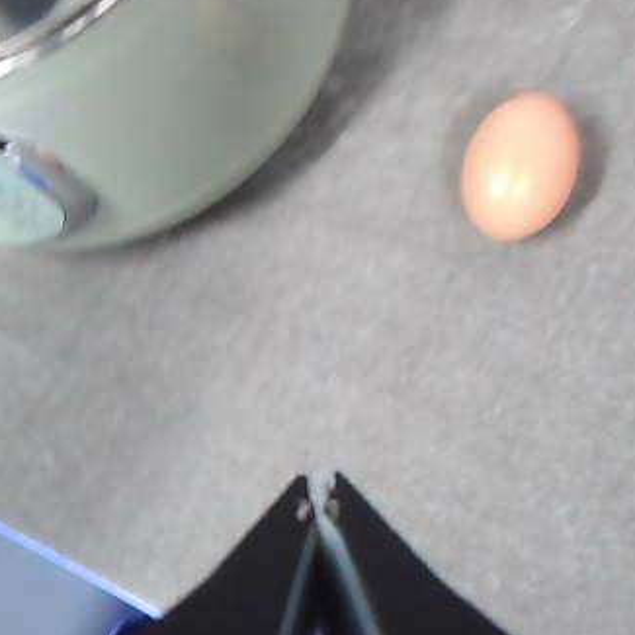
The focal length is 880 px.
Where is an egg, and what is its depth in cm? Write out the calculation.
Location: (520, 172)
Edge pixels: (487, 235), (554, 100)
Size in the image = √((554 − 487)² + (235 − 100)²) = 151 px
Physical size ≈ 5.7 cm
Distance = focal length × physical size ÷ size in the image = 880 × 5.7 ÷ 151 = 33.2 cm
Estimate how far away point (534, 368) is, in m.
0.341
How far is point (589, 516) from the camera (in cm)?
31.7
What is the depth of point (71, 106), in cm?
30.3
